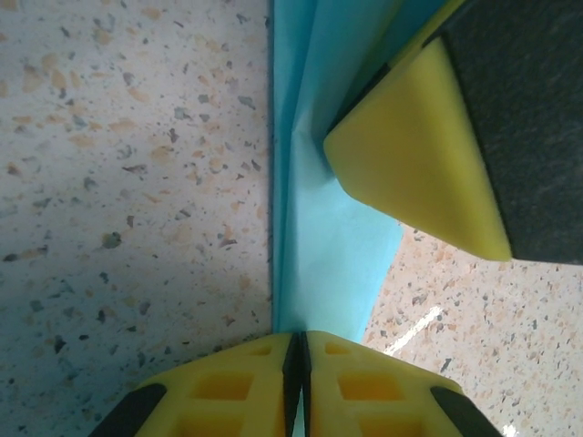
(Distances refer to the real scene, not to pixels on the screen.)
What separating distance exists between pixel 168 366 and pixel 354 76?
0.082 metres

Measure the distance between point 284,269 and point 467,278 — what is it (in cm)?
6.9

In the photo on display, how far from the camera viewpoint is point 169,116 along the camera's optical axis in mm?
75

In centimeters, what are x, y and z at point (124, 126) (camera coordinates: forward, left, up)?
(7.2, 3.4, 1.9)

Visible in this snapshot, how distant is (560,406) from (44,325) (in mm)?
197

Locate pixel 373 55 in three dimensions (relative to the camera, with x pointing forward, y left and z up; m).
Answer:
(0.089, -0.021, 0.041)

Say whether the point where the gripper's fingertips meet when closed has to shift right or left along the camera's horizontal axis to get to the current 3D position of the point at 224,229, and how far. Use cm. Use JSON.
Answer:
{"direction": "left", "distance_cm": 1.7}

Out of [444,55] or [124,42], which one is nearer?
[444,55]

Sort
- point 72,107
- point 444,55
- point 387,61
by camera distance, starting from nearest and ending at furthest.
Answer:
point 444,55 < point 72,107 < point 387,61

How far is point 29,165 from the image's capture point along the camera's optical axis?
0.066m

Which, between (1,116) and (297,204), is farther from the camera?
(297,204)

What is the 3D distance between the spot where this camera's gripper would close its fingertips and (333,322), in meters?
0.012

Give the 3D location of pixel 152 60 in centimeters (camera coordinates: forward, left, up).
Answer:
(7.3, 2.9, 3.2)

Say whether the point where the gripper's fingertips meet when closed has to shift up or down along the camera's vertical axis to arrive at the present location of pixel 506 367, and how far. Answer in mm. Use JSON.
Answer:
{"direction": "down", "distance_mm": 23}

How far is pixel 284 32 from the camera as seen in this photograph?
0.082m

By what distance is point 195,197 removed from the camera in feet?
0.260

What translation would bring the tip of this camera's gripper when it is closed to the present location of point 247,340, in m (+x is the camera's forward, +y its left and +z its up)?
(-0.005, 0.012, 0.004)

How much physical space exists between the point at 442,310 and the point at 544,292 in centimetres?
5.7

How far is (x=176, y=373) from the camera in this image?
6.7 cm

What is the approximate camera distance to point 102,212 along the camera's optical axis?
72 millimetres

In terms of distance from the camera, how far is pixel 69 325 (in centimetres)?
7.1

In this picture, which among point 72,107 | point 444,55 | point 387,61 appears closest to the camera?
point 444,55

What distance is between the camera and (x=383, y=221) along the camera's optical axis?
9.9 cm

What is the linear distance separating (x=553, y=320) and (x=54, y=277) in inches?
6.89

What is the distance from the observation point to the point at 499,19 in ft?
0.134

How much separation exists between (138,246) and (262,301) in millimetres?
32

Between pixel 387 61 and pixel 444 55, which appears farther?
pixel 387 61
